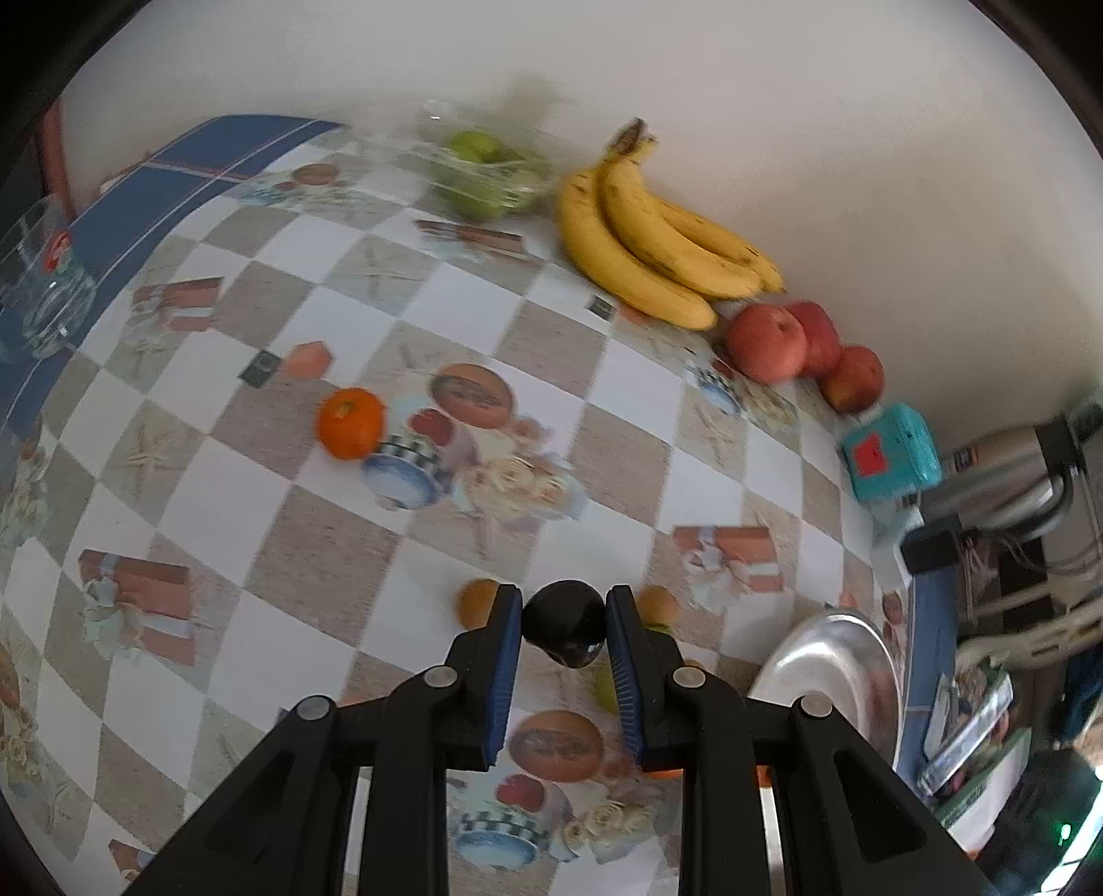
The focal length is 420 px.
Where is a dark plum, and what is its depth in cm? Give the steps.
Pixel: (564, 624)
Edge pixels: (545, 652), (592, 587)
Apparent span = sqrt((592 - 545)**2 + (652 - 587)**2) = 80 px
Actual span ~ 2.4 cm
Depth = focal length * actual span / apparent span = 420 * 2.4 / 80 = 12.6 cm
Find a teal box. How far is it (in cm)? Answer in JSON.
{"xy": [890, 452], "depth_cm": 31.0}
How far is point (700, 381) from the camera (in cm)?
31.4
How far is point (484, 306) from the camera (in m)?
0.267
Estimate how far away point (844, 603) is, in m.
0.296
